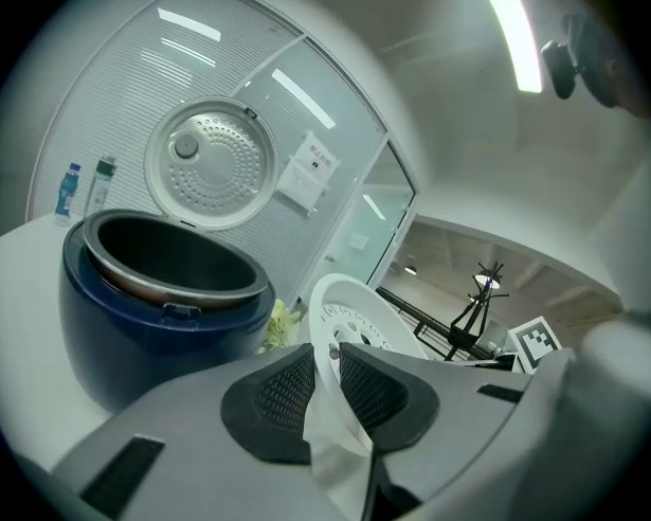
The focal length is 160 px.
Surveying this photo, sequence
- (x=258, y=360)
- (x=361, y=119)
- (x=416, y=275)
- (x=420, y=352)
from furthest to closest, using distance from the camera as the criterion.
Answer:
(x=416, y=275) → (x=361, y=119) → (x=420, y=352) → (x=258, y=360)

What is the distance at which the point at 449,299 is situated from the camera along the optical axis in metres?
4.184

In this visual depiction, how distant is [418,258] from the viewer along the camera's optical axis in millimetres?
4567

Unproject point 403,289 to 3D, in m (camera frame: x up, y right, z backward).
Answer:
(-1.018, 2.754, -5.252)

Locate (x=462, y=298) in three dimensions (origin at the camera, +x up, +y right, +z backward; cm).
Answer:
(-115.3, 426.7, -404.3)

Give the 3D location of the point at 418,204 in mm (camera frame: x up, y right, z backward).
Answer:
(764, 1266, -1950)

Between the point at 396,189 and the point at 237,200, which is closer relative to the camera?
the point at 237,200

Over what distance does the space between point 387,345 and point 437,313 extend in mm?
5494

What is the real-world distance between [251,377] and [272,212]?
1.079 metres

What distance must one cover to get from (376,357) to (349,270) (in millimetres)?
2072

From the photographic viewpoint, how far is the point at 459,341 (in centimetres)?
96.1

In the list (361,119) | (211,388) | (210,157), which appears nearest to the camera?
(211,388)

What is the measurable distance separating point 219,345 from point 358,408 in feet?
0.367

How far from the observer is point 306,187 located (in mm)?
1073

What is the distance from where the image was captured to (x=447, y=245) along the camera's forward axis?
323.4 centimetres

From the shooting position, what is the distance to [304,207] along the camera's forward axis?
1.131 meters

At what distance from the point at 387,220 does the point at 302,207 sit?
124.4 cm

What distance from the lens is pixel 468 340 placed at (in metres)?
0.901

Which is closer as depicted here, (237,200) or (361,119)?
(237,200)

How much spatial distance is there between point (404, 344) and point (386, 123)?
1.803 meters

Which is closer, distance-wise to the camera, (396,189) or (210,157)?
(210,157)

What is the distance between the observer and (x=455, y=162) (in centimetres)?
182.8

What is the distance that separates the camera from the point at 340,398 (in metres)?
0.086
